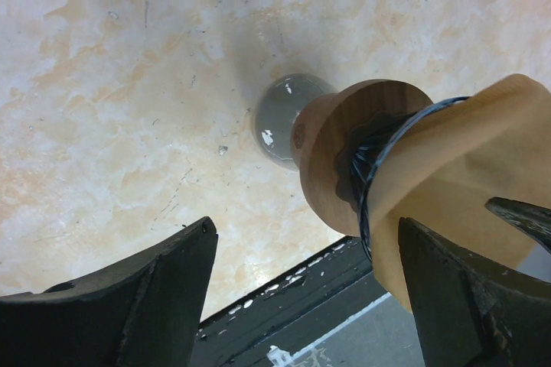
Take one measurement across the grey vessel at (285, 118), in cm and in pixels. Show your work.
True size ~ 8.7 cm
Edges: (267, 155), (309, 74)
Apparent size = sqrt((309 - 267)**2 + (155 - 74)**2) = 91 px
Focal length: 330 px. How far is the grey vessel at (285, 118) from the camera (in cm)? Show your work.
Distance from the camera = focal length * true size / apparent size = 330 * 8.7 / 91 = 31.5 cm
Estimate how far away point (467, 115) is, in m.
0.135
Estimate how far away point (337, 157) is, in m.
0.187
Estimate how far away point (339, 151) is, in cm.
18.6
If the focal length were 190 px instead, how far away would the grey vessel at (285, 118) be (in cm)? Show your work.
Distance from the camera = focal length * true size / apparent size = 190 * 8.7 / 91 = 18.2 cm
